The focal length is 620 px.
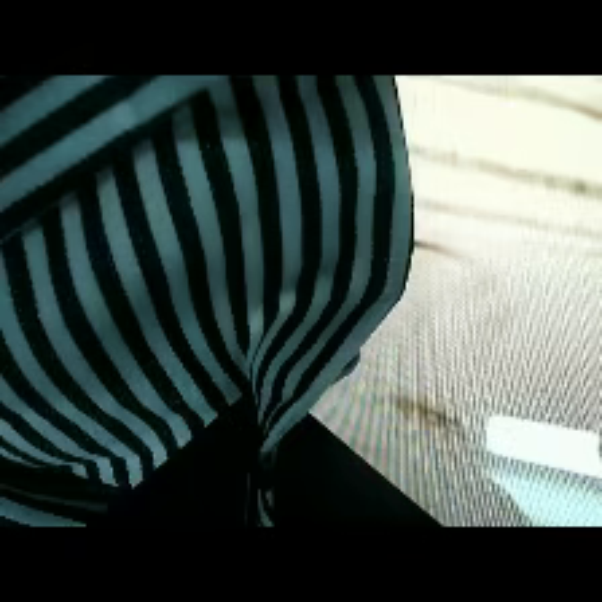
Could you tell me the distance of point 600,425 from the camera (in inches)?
5.55
